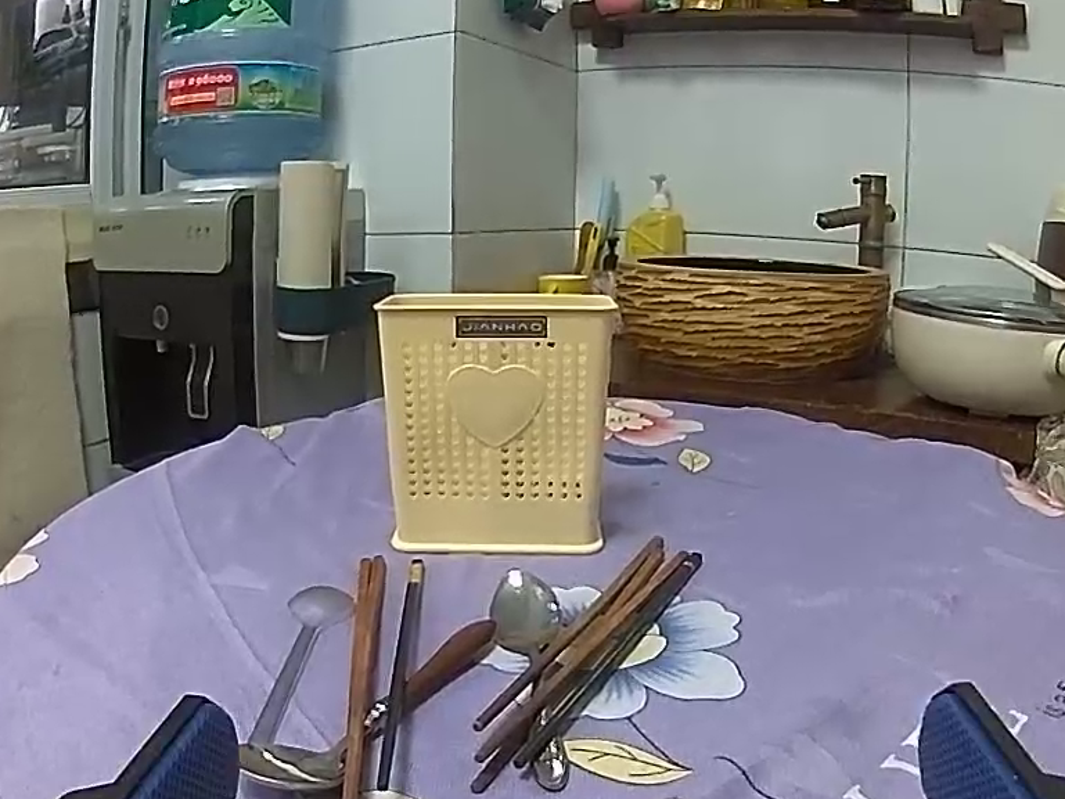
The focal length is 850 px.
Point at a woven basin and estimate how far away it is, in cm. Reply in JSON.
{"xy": [723, 317], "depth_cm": 101.9}
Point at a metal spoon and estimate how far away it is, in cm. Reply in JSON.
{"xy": [316, 605], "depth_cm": 43.8}
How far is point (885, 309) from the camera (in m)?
1.079
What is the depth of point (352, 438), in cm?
75.6
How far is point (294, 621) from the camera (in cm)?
42.9
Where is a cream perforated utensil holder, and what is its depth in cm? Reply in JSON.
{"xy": [493, 387], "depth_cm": 49.7}
